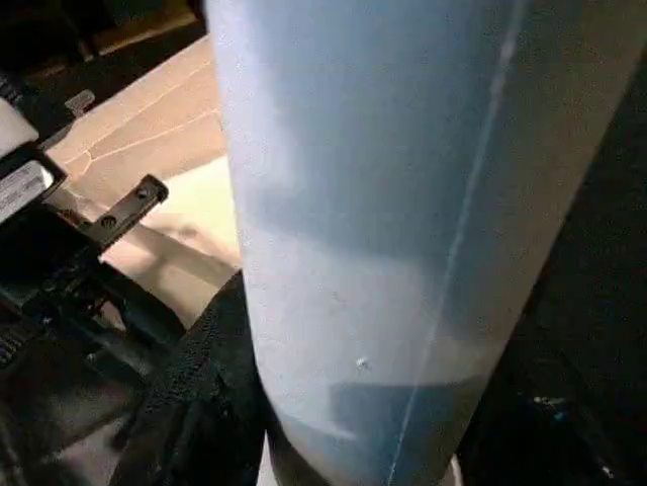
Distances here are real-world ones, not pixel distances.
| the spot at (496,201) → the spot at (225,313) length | 57 millimetres. |
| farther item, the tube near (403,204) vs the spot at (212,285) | The spot at (212,285). |
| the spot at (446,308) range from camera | 51 millimetres. |
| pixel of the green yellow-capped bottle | No green yellow-capped bottle in view. |
